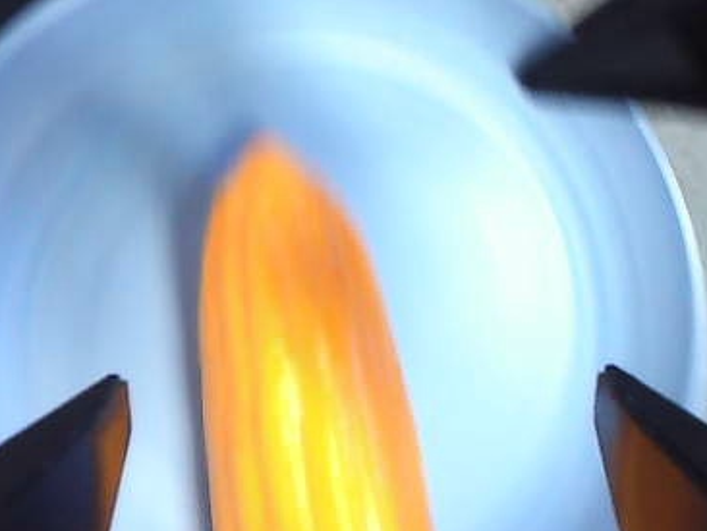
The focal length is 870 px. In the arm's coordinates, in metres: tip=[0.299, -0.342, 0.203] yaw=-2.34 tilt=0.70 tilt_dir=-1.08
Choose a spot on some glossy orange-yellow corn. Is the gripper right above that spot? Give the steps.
Glossy orange-yellow corn: pixel (327, 433)
Spot straight below the gripper: (277, 421)
Error right in the image ~ 0.012 m
Error up in the image ~ -0.002 m
Image right, in the arm's axes = (cos(yaw), sin(yaw)) = (cos(-2.34), sin(-2.34)) = (-0.696, -0.718)
Image up, in the arm's axes = (-sin(yaw), cos(yaw)) = (0.718, -0.696)
Move = error right * image right + error up * image up = 0.012 * (-0.696, -0.718) + (-0.002) * (0.718, -0.696) = (-0.010, -0.007) m
Goal = tip + move = (0.299, -0.342) + (-0.010, -0.007) = (0.289, -0.349) m
Distance to move = sqrt((-0.010)**2 + (-0.007)**2) = 0.012 m
Lined up (within 0.02 m)? 0.012 < 0.02, so yes
